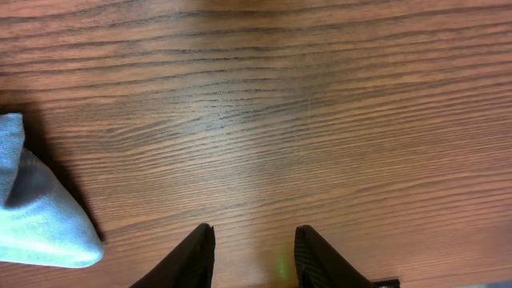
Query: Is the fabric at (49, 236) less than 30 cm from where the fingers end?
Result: Yes.
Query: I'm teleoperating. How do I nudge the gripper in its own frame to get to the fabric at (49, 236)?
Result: 14.7 cm left; 6.7 cm down; 6.7 cm forward.
